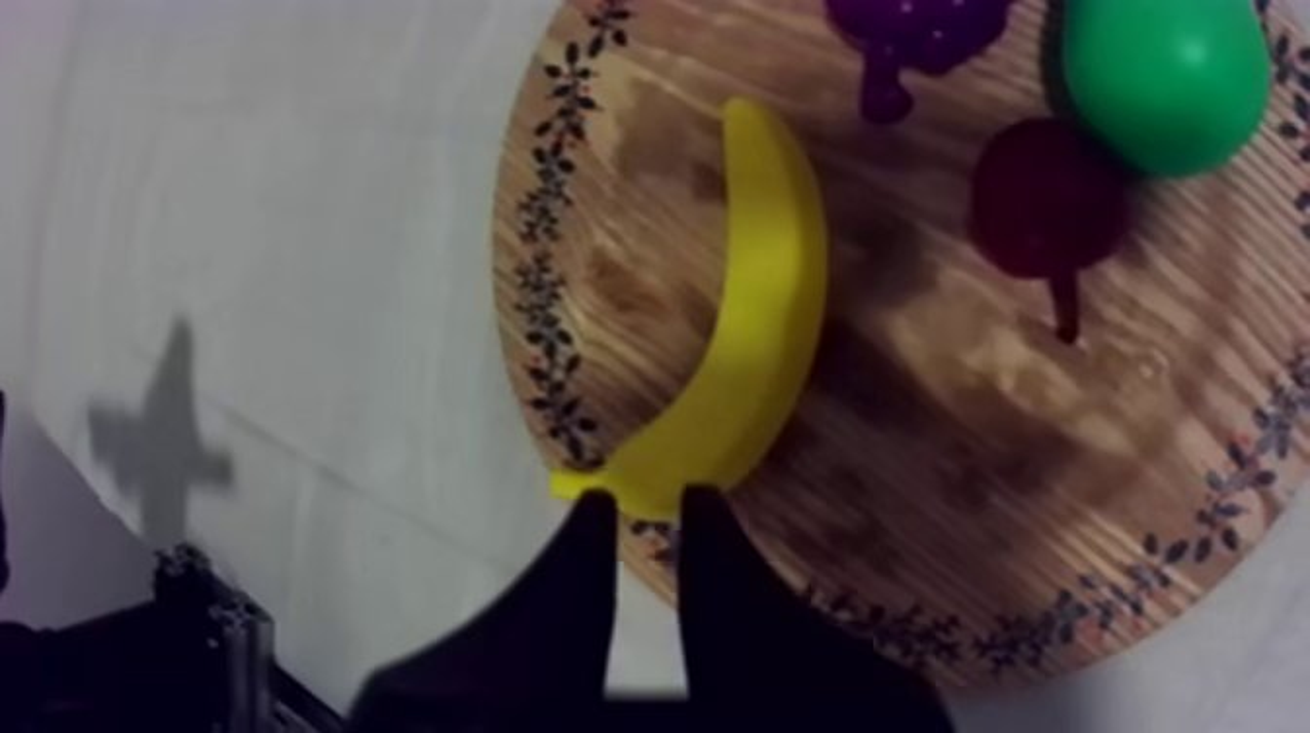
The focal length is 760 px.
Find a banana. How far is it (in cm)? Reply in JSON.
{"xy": [761, 332], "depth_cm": 21.9}
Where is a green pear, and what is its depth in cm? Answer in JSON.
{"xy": [1166, 71], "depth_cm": 15.1}
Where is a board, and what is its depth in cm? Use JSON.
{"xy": [938, 468], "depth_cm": 23.5}
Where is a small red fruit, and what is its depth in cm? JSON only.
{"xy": [1053, 193], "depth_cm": 17.7}
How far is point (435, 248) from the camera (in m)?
0.306
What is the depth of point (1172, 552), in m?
0.200
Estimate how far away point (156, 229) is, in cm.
39.3
